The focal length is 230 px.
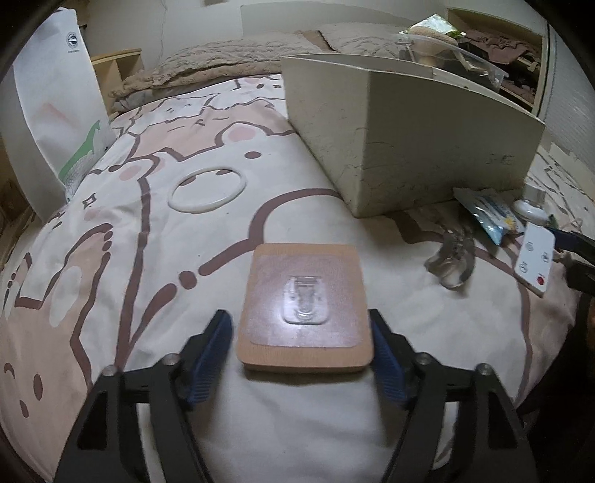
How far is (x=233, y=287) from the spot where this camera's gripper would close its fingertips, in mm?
39

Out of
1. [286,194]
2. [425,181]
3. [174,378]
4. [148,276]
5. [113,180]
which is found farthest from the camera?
[113,180]

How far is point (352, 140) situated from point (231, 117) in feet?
1.043

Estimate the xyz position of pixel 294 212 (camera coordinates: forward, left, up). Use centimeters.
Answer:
(17.9, 0.0, 3.4)

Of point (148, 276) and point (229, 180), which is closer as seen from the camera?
point (148, 276)

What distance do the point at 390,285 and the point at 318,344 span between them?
0.211ft

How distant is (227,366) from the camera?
0.330 ft

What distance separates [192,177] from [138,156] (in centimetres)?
17.6

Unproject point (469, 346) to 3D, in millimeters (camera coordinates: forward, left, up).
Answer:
(98, -105, -55)

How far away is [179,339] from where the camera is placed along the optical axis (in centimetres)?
10.7

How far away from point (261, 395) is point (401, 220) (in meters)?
0.158

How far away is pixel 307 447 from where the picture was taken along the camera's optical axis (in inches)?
2.98

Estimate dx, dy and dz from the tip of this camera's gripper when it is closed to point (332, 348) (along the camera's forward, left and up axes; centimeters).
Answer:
(-3.6, -1.7, -0.7)

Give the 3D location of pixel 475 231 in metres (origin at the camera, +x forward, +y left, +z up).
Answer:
(0.152, -0.156, 0.020)

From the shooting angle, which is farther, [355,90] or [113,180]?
[113,180]

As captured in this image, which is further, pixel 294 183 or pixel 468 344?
pixel 294 183

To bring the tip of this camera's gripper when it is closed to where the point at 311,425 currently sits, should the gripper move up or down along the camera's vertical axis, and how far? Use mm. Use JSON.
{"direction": "down", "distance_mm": 43}

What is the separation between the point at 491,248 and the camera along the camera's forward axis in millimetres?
140

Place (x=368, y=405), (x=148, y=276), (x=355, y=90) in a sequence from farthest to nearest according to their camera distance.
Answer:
1. (x=148, y=276)
2. (x=355, y=90)
3. (x=368, y=405)

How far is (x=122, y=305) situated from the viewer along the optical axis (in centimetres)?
12.0

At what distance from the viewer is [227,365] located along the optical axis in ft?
0.331

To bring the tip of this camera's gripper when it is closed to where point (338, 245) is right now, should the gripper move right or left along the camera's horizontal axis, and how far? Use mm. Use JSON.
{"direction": "right", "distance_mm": 26}

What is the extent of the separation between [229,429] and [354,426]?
0.058m

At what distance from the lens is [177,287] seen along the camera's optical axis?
0.131m

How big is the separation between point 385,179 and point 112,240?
237 millimetres

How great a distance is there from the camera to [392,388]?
0.233 ft

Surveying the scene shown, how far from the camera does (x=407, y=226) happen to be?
16.4 cm
